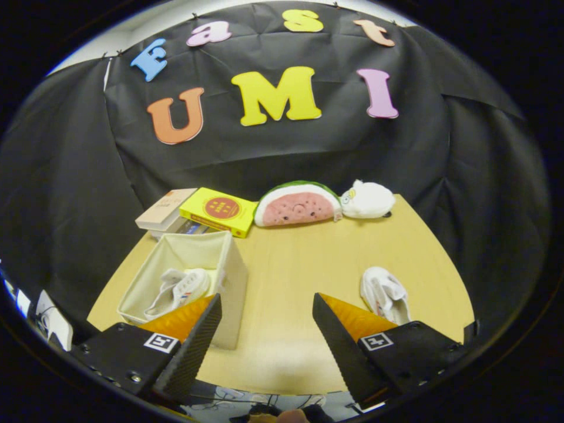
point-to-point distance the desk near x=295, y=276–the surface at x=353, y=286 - 15.0 cm.
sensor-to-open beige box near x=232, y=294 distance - 33.4 cm.
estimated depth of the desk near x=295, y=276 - 45.3 cm.
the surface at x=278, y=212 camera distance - 62.0 cm.
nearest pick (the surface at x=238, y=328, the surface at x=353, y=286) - The surface at x=238, y=328.
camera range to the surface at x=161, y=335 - 6.0 cm.
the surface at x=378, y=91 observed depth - 61.2 cm.
